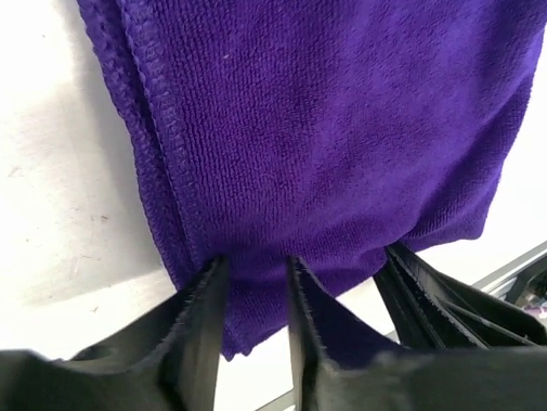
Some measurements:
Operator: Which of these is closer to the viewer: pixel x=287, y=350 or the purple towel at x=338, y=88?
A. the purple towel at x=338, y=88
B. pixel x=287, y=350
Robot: A.
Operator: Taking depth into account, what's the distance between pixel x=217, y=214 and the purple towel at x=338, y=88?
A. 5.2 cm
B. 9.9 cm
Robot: A.
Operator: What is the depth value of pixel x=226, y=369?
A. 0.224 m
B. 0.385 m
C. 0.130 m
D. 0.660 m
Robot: A.
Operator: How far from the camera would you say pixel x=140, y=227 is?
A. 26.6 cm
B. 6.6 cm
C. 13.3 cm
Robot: C.
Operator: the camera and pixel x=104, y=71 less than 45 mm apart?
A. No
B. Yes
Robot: A.
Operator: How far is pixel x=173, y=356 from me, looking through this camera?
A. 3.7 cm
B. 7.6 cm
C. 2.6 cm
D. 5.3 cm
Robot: B.
